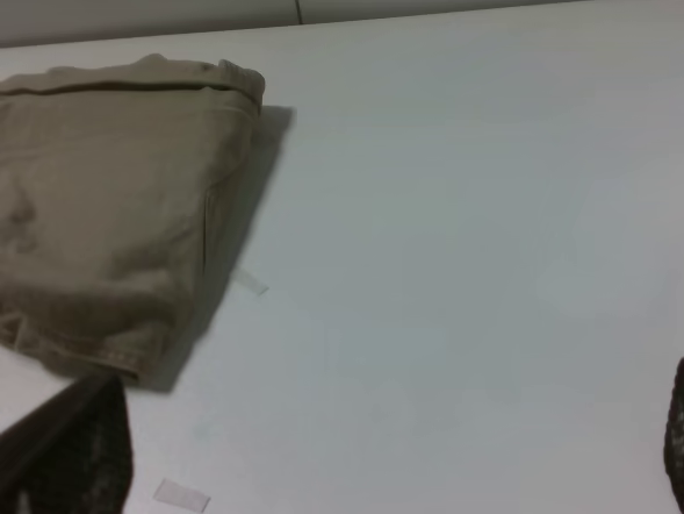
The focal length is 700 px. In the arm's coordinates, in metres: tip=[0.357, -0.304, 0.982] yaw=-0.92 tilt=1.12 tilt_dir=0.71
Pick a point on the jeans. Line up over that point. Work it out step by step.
Jeans: pixel (103, 212)
Where the gripper would land: below the picture
Offset right in the picture ≈ -0.203 m
Offset up in the picture ≈ 0.265 m
Picture right, in the arm's axes = (cos(yaw), sin(yaw)) = (cos(-0.92), sin(-0.92)) = (0.606, -0.796)
Picture up, in the arm's axes = (-sin(yaw), cos(yaw)) = (0.796, 0.606)
Move = offset right × picture right + offset up × picture up = -0.203 × (0.606, -0.796) + 0.265 × (0.796, 0.606) = (0.088, 0.322) m
New position = tip + move = (0.357, -0.304) + (0.088, 0.322) = (0.445, 0.018) m
Length of the move = √(0.088² + 0.322²) = 0.334 m
Lined up to begin with (within 0.02 m)? 0.334 ≥ 0.02, so no
